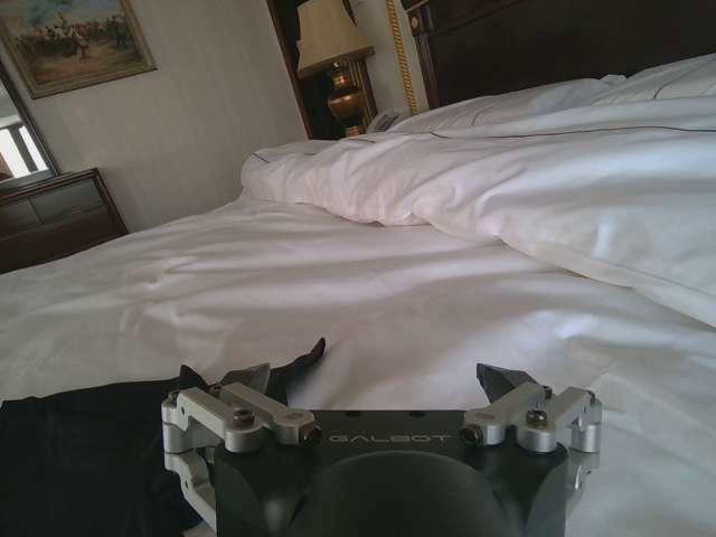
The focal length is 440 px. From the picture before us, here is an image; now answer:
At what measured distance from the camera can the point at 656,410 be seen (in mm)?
257

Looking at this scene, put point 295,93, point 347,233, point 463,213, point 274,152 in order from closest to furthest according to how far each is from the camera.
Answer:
1. point 463,213
2. point 347,233
3. point 274,152
4. point 295,93

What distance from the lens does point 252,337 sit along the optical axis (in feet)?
1.649

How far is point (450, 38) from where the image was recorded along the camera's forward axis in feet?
5.946

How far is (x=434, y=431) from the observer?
5.52 inches

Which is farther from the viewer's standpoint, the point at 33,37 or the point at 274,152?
the point at 33,37

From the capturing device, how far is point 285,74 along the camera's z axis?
3464 mm

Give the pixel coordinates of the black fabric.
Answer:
(79,448)

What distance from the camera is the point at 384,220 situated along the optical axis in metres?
0.708

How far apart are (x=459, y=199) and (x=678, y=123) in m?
0.229

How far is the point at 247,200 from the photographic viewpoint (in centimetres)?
152.0

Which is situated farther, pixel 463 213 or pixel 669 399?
pixel 463 213

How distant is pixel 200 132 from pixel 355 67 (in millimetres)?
1443

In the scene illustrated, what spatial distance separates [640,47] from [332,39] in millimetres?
1425

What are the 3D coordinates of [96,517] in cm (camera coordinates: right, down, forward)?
(-17.0, 16.3, 28.8)

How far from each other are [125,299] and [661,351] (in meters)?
0.753

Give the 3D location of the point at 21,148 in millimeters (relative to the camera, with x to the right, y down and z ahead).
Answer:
(-2128, -795, 2779)

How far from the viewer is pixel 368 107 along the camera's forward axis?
248.4cm
